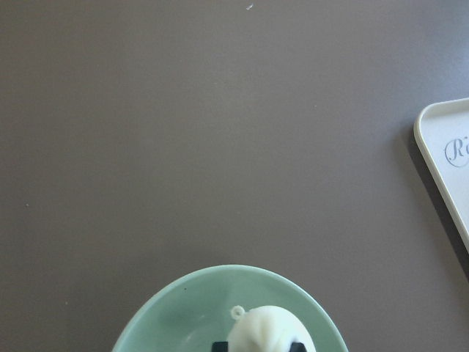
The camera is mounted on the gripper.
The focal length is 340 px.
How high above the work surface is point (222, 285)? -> Its height is 3.1 cm.
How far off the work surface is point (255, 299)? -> It's 2.8 cm up.
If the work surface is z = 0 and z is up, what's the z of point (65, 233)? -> It's 0.0 cm up.
